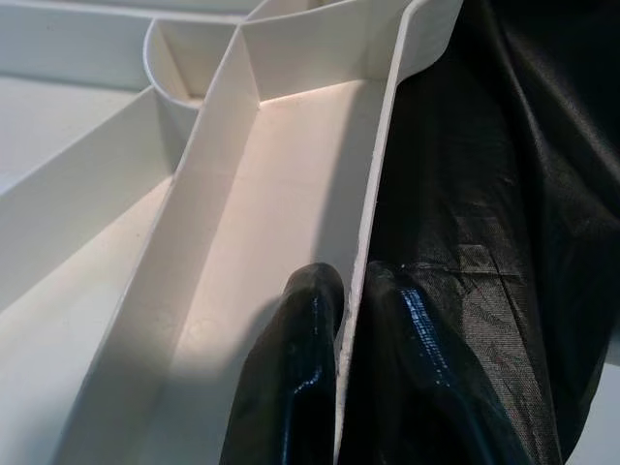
Q1. how far away is the point at (94, 371) from the camera in this shot
In mm, please.
A1. around 88mm

Q2. Estimate how far from the lens the point at (185, 427) is. In mm, please.
A2. around 106mm

Q3. What's the distance from my viewpoint to the point at (496, 120) in mm?
A3. around 147mm

Q4. what depth is the point at (325, 208) at
In mm, please.
A4. around 137mm

Q5. am i right that the point at (334, 108) is further from camera than the point at (67, 212)
Answer yes or no.
A5. yes

Q6. Give me the depth of the point at (482, 92). In mm, please.
A6. around 153mm

Q7. Determine the distance from the point at (67, 212) to the point at (482, 92). In mm, please.
A7. around 159mm

